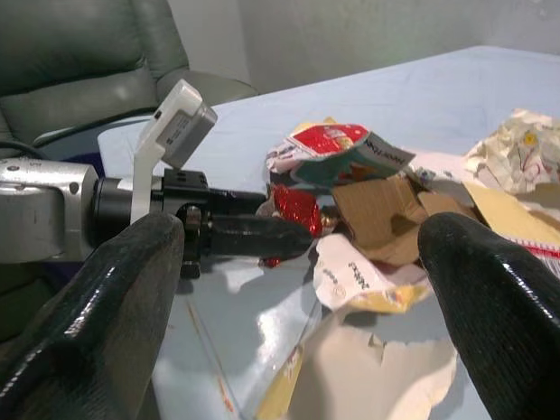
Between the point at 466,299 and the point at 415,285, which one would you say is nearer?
the point at 466,299

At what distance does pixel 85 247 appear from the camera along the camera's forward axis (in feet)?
0.715

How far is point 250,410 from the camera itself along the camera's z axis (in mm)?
177

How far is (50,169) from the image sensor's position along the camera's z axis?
208 mm

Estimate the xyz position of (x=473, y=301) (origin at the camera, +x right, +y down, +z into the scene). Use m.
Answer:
(0.040, 0.019, 0.075)

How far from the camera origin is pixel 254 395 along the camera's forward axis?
18.4 cm

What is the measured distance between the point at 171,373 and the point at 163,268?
0.141 meters

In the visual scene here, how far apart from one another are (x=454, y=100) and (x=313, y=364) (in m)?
0.454

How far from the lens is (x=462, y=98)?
0.508 meters

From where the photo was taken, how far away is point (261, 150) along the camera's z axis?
41.8cm

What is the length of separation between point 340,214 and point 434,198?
67 mm

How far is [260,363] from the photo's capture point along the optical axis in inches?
7.83

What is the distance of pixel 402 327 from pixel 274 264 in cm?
9.4

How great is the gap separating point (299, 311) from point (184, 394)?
7.9cm

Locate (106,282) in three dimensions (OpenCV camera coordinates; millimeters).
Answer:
(-30, 12, 63)

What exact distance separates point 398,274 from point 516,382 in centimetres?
16.0

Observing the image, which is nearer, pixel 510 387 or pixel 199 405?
pixel 510 387

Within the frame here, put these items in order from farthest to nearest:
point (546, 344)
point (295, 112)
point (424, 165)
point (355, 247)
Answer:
1. point (295, 112)
2. point (424, 165)
3. point (355, 247)
4. point (546, 344)

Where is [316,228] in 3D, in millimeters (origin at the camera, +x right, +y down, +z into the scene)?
(26, 13, 265)

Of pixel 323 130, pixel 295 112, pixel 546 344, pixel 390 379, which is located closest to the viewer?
pixel 546 344

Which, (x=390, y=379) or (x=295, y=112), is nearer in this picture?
(x=390, y=379)

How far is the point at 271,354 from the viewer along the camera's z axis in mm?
203

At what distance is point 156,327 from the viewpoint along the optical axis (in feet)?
0.263
